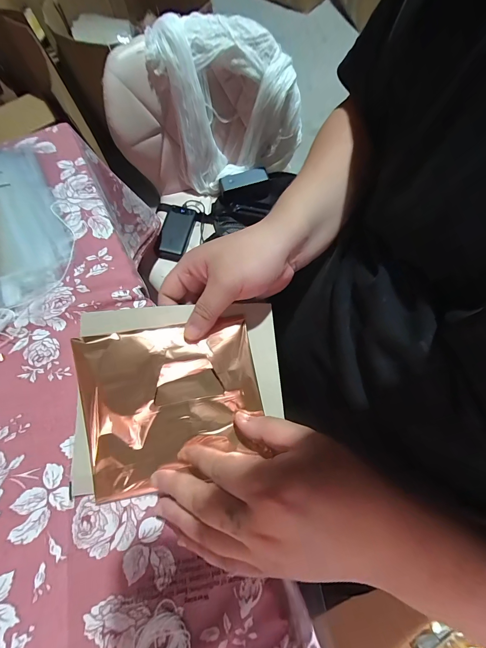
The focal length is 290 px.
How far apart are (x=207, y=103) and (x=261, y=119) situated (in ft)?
0.433

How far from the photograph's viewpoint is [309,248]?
0.962 ft

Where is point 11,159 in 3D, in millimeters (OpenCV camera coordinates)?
(-305, -216, 378)

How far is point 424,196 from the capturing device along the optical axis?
0.207 metres

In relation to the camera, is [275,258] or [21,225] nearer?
[275,258]

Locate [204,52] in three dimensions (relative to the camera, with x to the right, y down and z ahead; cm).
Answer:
(-7.8, -55.7, 59.0)

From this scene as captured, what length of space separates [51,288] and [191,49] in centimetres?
59.3

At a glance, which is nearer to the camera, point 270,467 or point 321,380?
point 270,467

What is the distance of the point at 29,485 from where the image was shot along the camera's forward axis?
25.4 centimetres

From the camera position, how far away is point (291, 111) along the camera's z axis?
0.658 m

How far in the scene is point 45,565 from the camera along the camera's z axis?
0.234 m

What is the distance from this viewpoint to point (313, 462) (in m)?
0.206

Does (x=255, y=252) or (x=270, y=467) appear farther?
(x=255, y=252)

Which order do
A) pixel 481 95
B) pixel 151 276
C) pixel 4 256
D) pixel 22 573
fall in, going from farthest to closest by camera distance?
pixel 151 276 → pixel 4 256 → pixel 22 573 → pixel 481 95

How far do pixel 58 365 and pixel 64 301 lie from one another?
0.071 metres

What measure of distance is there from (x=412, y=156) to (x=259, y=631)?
37.3 cm

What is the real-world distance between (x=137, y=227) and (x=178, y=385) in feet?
1.477

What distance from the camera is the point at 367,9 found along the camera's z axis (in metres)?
1.610

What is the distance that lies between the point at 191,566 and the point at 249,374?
0.526 ft

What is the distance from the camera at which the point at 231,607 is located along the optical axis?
0.718ft

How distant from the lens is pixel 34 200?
357 mm

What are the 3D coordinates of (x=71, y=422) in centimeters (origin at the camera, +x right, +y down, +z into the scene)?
(-16.2, 9.3, 27.1)

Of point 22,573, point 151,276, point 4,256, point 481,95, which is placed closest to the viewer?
point 481,95
